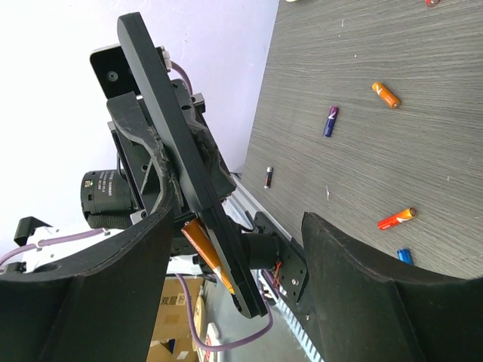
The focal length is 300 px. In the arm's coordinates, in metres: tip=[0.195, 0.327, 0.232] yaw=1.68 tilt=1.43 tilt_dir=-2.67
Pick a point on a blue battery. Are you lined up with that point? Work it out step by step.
Blue battery: pixel (403, 253)
Going straight down, the gripper lands at: (237, 216)
Gap right in the image ~ -0.079 m (measured parallel to the ground, though from here the point appears right of the landing spot)
Gap up in the image ~ -0.006 m
Image right, in the arm's axes = (cos(yaw), sin(yaw)) = (cos(1.68), sin(1.68)) = (-0.109, 0.994)
Image up, in the arm's axes = (-sin(yaw), cos(yaw)) = (-0.994, -0.109)
Move = gap right * image right + gap up * image up = -0.079 * (-0.109, 0.994) + (-0.006) * (-0.994, -0.109) = (0.015, -0.078) m
Goal = tip + move = (0.195, 0.327) + (0.015, -0.078) = (0.210, 0.249) m
Distance to move = sqrt(0.015**2 + (-0.078)**2) = 0.079 m
Lined up (within 0.02 m)? 0.079 >= 0.02, so no
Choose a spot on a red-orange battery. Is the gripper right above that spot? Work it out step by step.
Red-orange battery: pixel (408, 214)
Going straight down, the gripper lands at: (237, 216)
Gap right in the image ~ -0.063 m (measured parallel to the ground, though from here the point appears right of the landing spot)
Gap up in the image ~ 0.029 m
Image right, in the arm's axes = (cos(yaw), sin(yaw)) = (cos(1.68), sin(1.68)) = (-0.109, 0.994)
Image up, in the arm's axes = (-sin(yaw), cos(yaw)) = (-0.994, -0.109)
Move = gap right * image right + gap up * image up = -0.063 * (-0.109, 0.994) + 0.029 * (-0.994, -0.109) = (-0.022, -0.066) m
Goal = tip + move = (0.195, 0.327) + (-0.022, -0.066) = (0.173, 0.261) m
Distance to move = sqrt((-0.022)**2 + (-0.066)**2) = 0.070 m
Lined up (within 0.02 m)? 0.070 >= 0.02, so no
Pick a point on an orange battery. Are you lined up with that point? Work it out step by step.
Orange battery: pixel (383, 92)
Going straight down, the gripper lands at: (237, 216)
Gap right in the image ~ -0.066 m (measured parallel to the ground, though from here the point appears right of the landing spot)
Gap up in the image ~ 0.167 m
Image right, in the arm's axes = (cos(yaw), sin(yaw)) = (cos(1.68), sin(1.68)) = (-0.109, 0.994)
Image up, in the arm's axes = (-sin(yaw), cos(yaw)) = (-0.994, -0.109)
Move = gap right * image right + gap up * image up = -0.066 * (-0.109, 0.994) + 0.167 * (-0.994, -0.109) = (-0.159, -0.084) m
Goal = tip + move = (0.195, 0.327) + (-0.159, -0.084) = (0.036, 0.243) m
Distance to move = sqrt((-0.159)**2 + (-0.084)**2) = 0.180 m
Lined up (within 0.02 m)? 0.180 >= 0.02, so no
